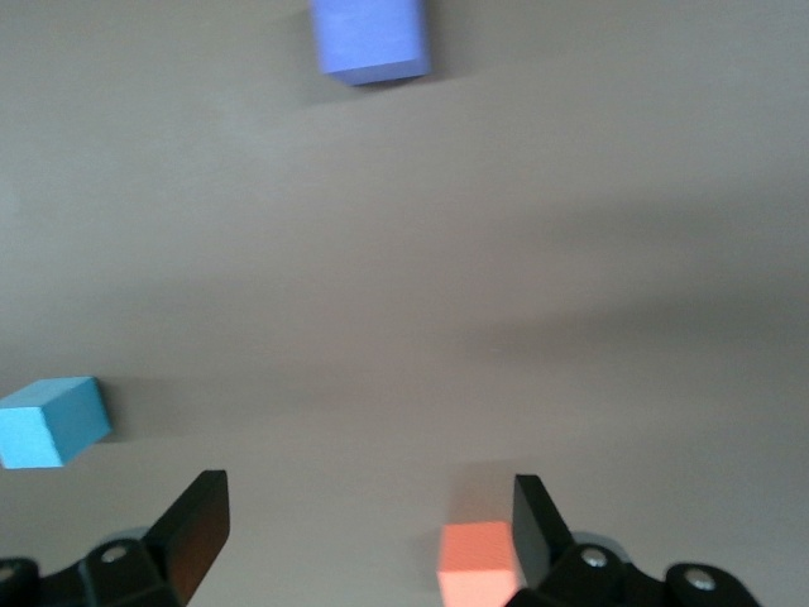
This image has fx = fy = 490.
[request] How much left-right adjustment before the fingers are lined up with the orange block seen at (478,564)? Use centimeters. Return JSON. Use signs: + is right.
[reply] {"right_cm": 7.3}
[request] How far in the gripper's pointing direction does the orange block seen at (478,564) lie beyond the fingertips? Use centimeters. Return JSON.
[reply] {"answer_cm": 22.8}
